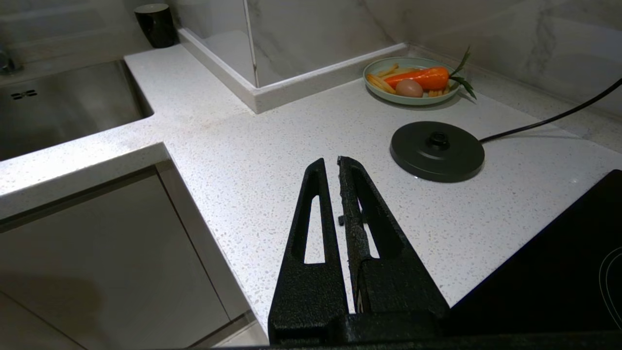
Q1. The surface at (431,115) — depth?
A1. It's 56.5cm away.

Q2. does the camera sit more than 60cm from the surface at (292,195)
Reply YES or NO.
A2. NO

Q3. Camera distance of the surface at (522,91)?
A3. The camera is 56.5cm from the surface at (522,91).

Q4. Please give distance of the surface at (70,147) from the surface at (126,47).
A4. I get 46.1cm.

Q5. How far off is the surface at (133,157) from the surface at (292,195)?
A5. ~29.2cm

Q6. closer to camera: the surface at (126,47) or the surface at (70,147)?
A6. Closer: the surface at (70,147)

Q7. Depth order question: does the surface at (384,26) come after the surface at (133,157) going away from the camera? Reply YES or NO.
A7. YES

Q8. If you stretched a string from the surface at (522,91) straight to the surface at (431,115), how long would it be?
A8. 17.3cm

